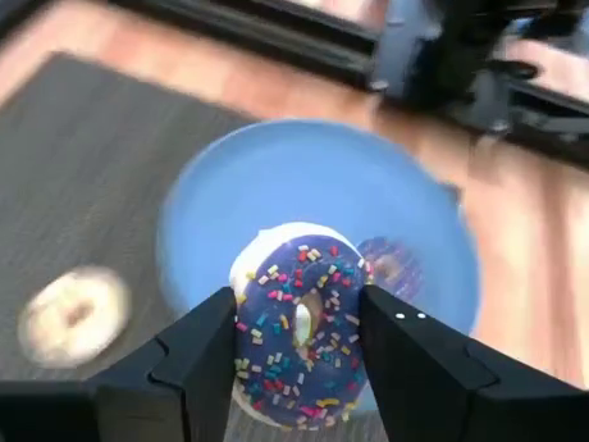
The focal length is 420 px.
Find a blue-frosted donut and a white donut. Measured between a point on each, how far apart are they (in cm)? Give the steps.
Blue-frosted donut: pixel (300, 383), depth: about 9.8 cm
White donut: pixel (74, 315), depth: about 21.8 cm
Offset across the image: about 10.9 cm
Depth offset = 21.8 - 9.8 = 12.0 cm
Distance = sqrt(offset across the image^2 + depth offset^2) = sqrt(10.9^2 + 12.0^2) = 16.2 cm
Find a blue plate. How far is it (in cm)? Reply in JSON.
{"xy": [291, 171], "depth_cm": 30.3}
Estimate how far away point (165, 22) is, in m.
0.374
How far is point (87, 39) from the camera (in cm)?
35.0
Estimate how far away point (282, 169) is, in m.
0.302
